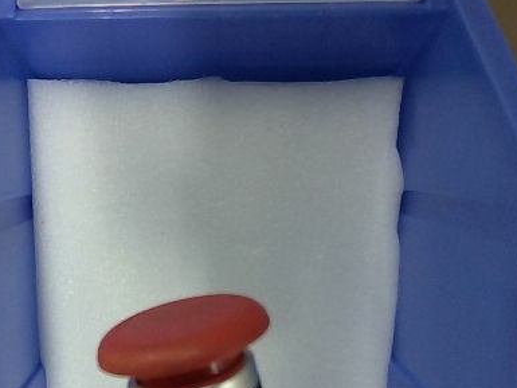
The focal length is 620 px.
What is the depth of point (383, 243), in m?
0.289
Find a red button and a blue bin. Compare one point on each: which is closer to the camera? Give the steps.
Red button: pixel (185, 343), depth ≈ 15.1 cm
Blue bin: pixel (490, 183), depth ≈ 21.6 cm
Depths: 15.1 < 21.6
Answer: red button
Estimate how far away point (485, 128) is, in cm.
21.8
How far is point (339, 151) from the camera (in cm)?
28.5
